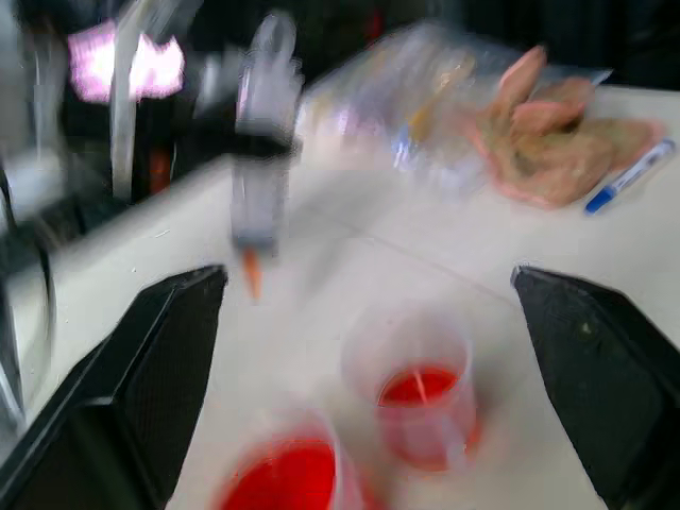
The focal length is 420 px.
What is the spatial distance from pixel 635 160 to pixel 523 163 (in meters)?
0.107

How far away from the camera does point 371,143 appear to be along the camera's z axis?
0.589 meters

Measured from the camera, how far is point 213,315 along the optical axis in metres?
0.088

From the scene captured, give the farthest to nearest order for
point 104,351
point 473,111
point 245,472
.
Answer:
point 473,111 > point 245,472 > point 104,351

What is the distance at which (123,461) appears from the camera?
0.059 metres

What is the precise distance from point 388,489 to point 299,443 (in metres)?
0.076

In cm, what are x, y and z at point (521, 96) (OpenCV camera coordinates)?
(22.9, -19.4, 51.8)

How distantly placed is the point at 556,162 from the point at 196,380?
462 millimetres

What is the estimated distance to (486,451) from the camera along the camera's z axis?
26.6 centimetres

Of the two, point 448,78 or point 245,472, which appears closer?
point 245,472

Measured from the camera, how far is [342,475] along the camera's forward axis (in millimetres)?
210

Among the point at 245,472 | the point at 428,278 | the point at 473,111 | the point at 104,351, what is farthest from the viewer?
the point at 473,111

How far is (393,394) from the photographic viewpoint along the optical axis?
0.959 feet

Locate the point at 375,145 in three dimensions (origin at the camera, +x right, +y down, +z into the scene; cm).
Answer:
(5.5, -15.0, 58.6)

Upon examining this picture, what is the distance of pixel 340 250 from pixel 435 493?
10.60 inches

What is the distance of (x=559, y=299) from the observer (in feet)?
0.267

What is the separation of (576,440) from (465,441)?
0.675 ft

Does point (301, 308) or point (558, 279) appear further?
point (301, 308)

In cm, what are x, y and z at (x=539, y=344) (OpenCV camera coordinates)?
(4.4, 2.0, 9.0)

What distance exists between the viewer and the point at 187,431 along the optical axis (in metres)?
0.072

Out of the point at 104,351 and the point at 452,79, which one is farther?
the point at 452,79

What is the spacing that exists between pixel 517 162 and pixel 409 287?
20.6 cm

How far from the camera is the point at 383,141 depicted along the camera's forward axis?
577 mm
